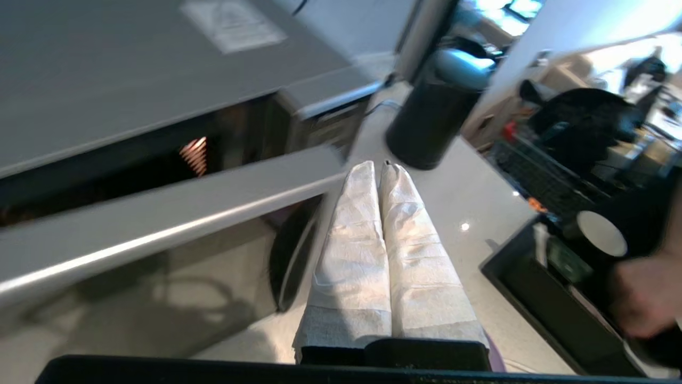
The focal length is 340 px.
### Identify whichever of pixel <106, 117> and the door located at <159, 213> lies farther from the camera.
pixel <106, 117>

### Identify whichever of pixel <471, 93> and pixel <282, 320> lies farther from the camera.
pixel <471, 93>

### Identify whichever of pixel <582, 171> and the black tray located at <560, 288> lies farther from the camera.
pixel <582, 171>

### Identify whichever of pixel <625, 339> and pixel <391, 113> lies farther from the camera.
pixel <391, 113>

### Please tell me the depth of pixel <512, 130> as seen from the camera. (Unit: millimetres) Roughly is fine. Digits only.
1215

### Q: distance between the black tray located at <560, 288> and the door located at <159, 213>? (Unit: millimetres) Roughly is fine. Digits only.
556

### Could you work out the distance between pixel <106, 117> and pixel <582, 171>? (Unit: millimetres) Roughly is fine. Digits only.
1272

